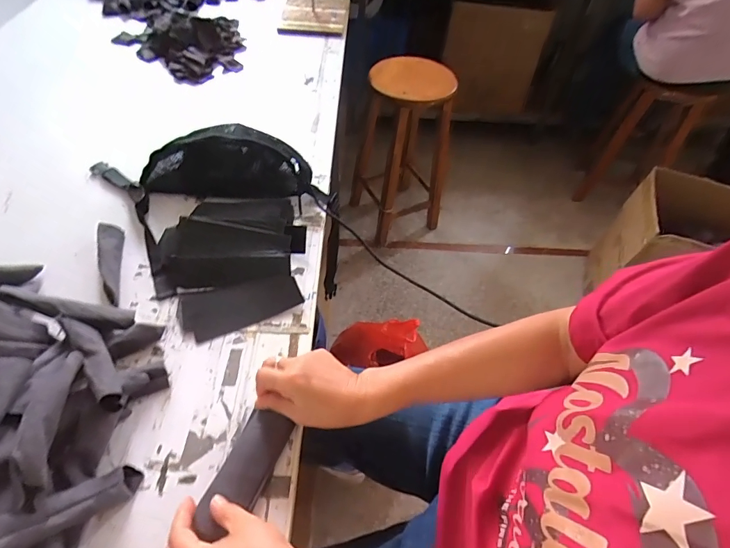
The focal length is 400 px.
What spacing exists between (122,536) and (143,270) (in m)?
0.342

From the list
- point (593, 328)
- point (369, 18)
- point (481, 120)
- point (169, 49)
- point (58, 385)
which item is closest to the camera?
point (593, 328)

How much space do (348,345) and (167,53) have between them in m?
0.879

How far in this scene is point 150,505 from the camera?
41.2 centimetres

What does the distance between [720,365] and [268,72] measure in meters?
0.999

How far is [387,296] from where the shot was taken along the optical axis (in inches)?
59.21

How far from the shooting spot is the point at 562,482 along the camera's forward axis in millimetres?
272

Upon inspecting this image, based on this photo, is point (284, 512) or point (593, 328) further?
point (284, 512)

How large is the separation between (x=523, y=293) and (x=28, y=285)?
164.3cm

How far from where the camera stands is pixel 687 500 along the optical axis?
0.673 ft

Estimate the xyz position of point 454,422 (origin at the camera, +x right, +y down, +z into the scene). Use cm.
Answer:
(11.6, 19.3, 52.4)

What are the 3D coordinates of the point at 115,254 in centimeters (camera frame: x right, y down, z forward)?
(-36.8, -2.8, 59.5)

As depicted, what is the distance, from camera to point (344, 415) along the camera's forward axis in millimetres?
430

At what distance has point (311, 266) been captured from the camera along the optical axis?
617mm

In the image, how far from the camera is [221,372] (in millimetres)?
507

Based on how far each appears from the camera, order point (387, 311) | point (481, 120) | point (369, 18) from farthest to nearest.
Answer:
point (481, 120)
point (369, 18)
point (387, 311)

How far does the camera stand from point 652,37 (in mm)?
1324

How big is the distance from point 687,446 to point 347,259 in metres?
1.458

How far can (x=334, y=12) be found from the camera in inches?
45.27

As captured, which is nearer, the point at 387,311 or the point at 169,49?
the point at 169,49

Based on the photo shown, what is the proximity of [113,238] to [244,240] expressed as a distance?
0.668ft

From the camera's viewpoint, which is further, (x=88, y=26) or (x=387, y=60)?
(x=387, y=60)

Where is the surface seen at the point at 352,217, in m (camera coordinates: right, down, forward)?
(-0.059, -0.275, 1.959)
